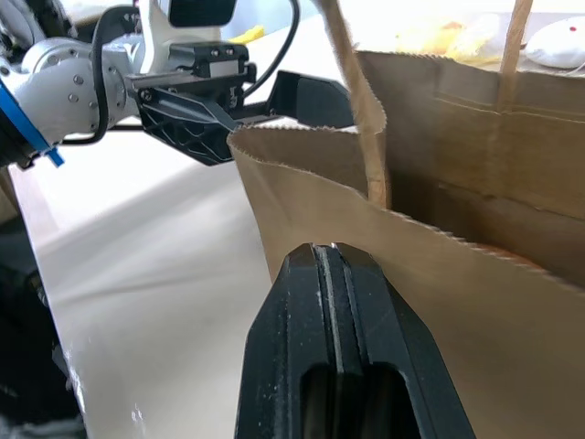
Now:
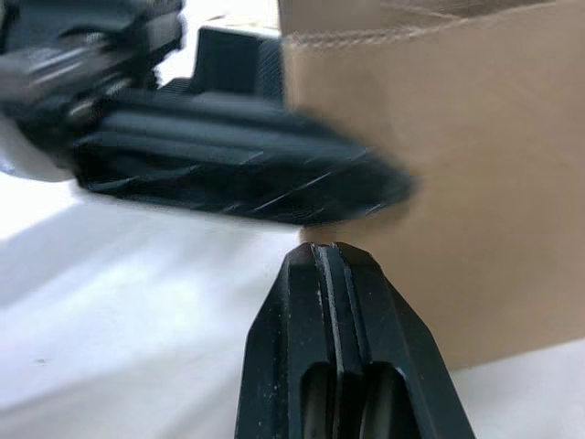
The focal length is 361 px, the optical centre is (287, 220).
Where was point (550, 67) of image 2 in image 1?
out of view
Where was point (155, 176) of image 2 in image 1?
moved
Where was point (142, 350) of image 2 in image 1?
hidden
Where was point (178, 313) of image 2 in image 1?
hidden
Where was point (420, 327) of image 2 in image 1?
on the gripper
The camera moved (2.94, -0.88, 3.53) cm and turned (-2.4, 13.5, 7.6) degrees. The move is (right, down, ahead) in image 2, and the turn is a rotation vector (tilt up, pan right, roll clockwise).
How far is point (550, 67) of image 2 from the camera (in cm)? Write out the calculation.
In image 1: out of view, so can't triangulate
Depth by eye ≈ 7.9 cm
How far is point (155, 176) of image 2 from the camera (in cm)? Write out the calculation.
In image 1: it moved, so can't triangulate
Depth by eye ≈ 8.1 cm
